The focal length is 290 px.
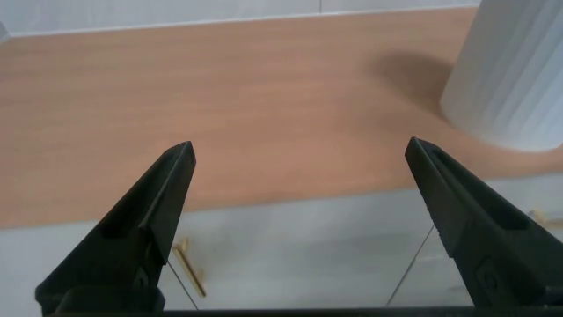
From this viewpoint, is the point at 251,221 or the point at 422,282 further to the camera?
the point at 422,282

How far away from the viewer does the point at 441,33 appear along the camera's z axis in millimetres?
566

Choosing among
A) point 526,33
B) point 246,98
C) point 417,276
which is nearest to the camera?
point 526,33

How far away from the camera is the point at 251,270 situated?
446 millimetres

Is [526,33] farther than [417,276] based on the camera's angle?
No

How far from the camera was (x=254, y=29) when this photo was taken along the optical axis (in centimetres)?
56.0

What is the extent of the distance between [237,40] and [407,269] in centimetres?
51.6

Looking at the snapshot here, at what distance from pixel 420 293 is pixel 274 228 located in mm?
460

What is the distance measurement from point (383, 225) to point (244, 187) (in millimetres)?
197

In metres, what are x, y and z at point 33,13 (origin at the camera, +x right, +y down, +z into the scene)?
(-0.552, -0.330, 0.636)

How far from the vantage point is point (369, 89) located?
41.7 cm

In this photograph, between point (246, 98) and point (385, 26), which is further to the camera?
point (385, 26)

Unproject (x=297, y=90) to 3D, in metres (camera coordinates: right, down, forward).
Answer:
(0.024, -0.102, 0.412)

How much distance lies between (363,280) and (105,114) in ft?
1.691

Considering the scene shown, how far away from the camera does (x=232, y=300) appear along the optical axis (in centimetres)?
54.9

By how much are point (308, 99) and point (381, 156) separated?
12.9cm

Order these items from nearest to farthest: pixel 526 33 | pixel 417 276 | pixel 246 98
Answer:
1. pixel 526 33
2. pixel 246 98
3. pixel 417 276

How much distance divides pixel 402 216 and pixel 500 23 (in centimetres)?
24.1

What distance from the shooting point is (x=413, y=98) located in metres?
0.407

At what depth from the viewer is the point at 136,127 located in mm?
367

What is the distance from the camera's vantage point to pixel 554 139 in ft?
1.049

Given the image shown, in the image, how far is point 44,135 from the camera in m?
0.365

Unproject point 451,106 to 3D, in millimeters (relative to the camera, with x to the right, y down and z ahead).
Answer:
(225, -73, 377)
